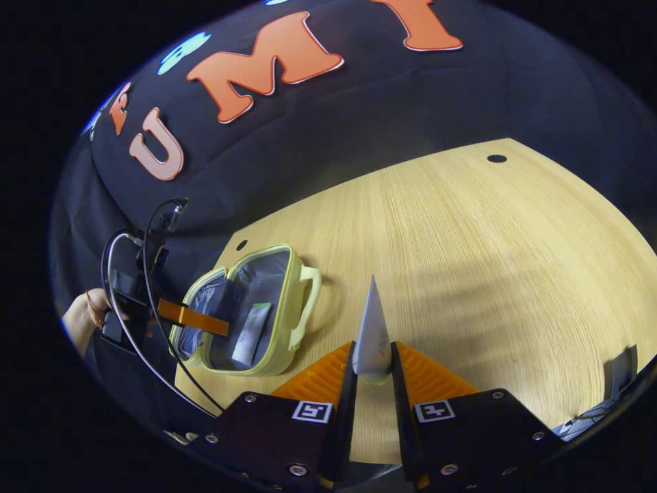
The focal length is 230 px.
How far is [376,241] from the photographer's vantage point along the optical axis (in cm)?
41.8

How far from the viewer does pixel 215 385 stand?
0.375 meters

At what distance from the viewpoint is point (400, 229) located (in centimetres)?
40.4

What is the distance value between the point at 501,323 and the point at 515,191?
304 millimetres

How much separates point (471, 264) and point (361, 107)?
0.476 metres

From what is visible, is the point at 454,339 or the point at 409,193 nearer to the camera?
the point at 454,339

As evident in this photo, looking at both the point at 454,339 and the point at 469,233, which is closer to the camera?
the point at 454,339

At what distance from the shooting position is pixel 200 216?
772 mm

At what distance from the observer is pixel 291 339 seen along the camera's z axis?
1.010 feet

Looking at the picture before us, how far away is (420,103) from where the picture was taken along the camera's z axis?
1.336 ft

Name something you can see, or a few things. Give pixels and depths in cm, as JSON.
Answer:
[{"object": "suitcase", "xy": [249, 312], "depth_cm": 44.6}, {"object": "wooden table", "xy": [477, 274], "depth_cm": 25.7}]

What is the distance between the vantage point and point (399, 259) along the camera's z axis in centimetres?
35.6

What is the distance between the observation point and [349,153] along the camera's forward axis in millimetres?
563

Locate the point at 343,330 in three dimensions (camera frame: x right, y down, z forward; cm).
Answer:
(2.0, 14.6, 31.7)

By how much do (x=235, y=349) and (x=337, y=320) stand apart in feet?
0.764

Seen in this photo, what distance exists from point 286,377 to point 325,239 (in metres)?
0.339

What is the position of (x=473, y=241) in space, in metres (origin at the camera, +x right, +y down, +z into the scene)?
(0.230, -0.011, 0.296)

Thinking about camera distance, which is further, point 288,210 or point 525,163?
point 288,210
